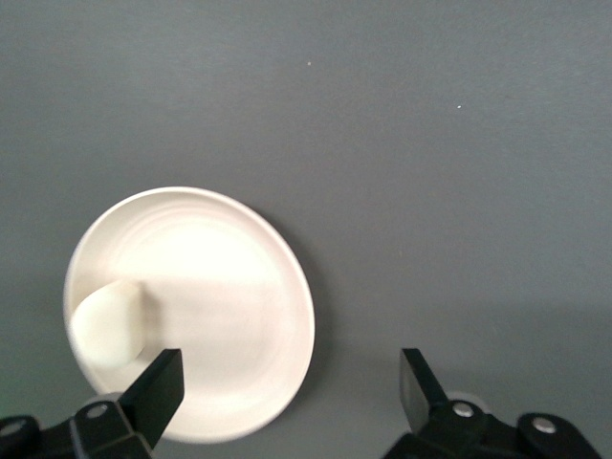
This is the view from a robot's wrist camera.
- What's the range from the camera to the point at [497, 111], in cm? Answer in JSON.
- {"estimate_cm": 24.8}
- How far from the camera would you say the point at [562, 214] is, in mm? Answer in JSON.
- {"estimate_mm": 252}
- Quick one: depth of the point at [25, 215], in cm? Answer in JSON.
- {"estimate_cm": 30.8}
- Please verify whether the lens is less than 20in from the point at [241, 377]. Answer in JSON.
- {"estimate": true}
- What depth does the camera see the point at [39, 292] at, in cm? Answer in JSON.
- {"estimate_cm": 31.6}
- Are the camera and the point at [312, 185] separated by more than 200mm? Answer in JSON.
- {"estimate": true}
